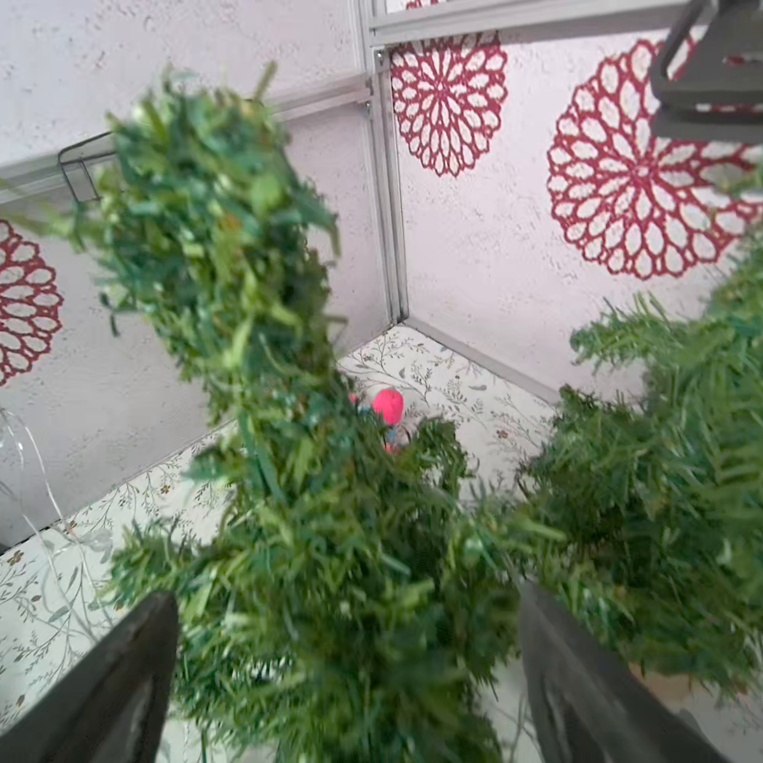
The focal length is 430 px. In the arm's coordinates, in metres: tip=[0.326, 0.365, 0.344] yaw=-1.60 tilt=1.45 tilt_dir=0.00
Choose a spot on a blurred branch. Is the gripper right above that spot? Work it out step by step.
Blurred branch: at (337, 528)
Where the gripper would land: (373, 688)
Error right in the image: about -0.005 m
Error up in the image: about 0.024 m
Image right, in the arm's axes = (cos(yaw), sin(yaw)) = (cos(-1.60), sin(-1.60)) = (-0.029, -1.000)
Image up, in the arm's axes = (-sin(yaw), cos(yaw)) = (1.000, -0.029)
Move = error right * image right + error up * image up = -0.005 * (-0.029, -1.000) + 0.024 * (1.000, -0.029) = (0.024, 0.004) m
Target = tip + move = (0.326, 0.365) + (0.024, 0.004) = (0.350, 0.369) m
Distance to move = sqrt(0.024^2 + 0.004^2) = 0.024 m
Lined up (within 0.02 m)? 0.024 >= 0.02, so no
